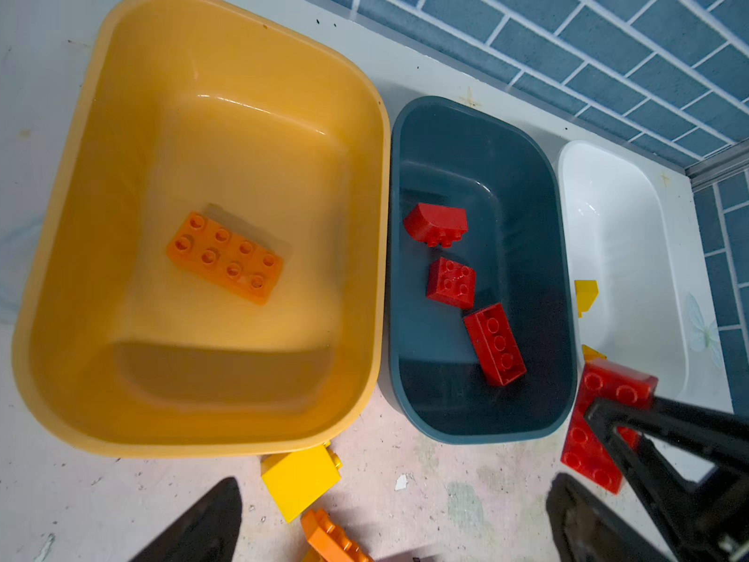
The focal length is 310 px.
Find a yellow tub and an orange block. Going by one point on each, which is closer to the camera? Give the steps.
Yellow tub: pixel (229, 120), depth ≈ 24.3 cm
Orange block: pixel (207, 250), depth ≈ 20.2 cm
Depths: 20.2 < 24.3
Answer: orange block
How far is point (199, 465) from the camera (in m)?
0.20
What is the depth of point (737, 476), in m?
0.12
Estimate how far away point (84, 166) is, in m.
0.16
